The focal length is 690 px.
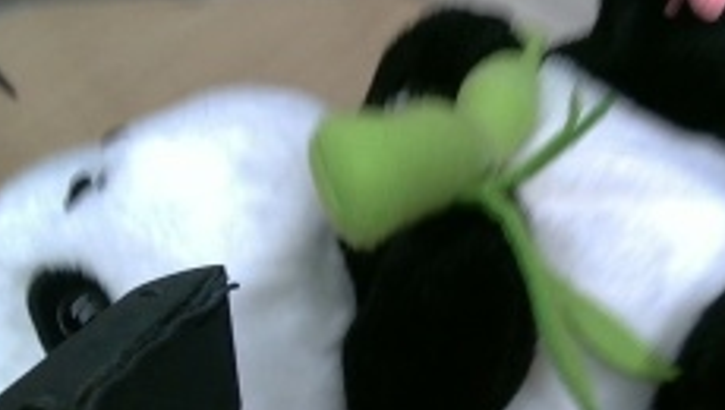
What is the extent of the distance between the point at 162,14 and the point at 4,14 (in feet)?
0.125

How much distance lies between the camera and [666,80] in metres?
0.172

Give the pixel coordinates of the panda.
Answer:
(278, 361)

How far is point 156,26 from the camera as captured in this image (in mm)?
208

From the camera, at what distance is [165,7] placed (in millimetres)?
203

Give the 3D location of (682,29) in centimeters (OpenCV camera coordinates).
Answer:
(8.3, -4.6, 17.2)

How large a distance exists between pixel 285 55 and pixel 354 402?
11.2cm

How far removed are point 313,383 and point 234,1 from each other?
0.111 metres

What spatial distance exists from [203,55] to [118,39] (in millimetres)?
23

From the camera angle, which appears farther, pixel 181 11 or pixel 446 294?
pixel 181 11

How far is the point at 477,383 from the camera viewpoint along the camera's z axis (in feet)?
0.480

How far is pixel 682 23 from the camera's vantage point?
0.565 ft

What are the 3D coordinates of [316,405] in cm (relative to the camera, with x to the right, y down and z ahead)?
(-1.0, 4.4, 14.9)

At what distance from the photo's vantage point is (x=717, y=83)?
170 millimetres

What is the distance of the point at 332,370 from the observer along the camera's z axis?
152mm

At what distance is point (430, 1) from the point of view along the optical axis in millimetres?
203
